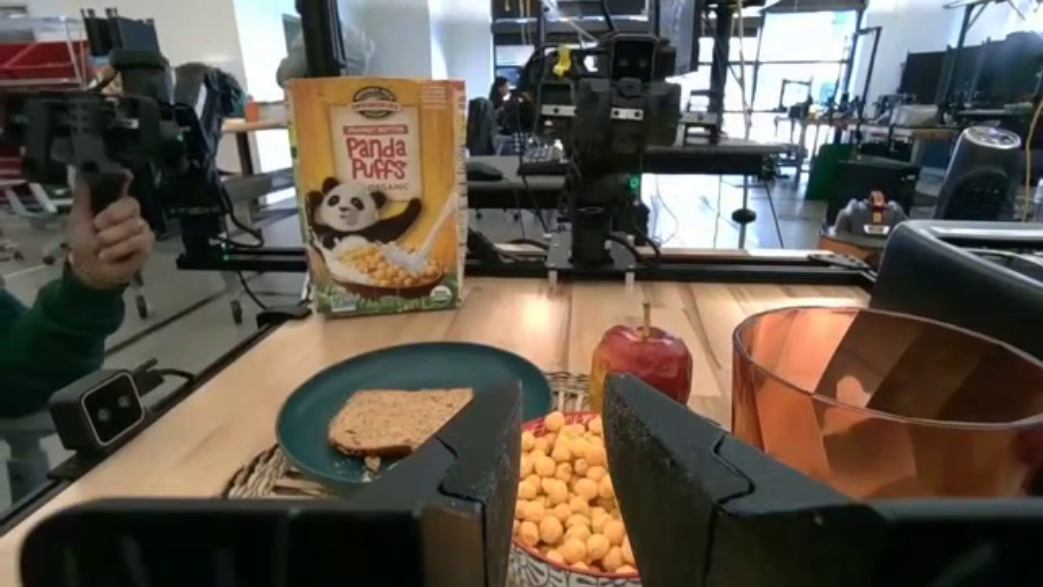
The maximum extent of the cereal box is roughly 26cm.
From the image, the width of the cereal box is estimated at 18cm.
The cereal box sits 56cm from the camera.
The round woven straw placemat lies at roughly 35cm from the camera.
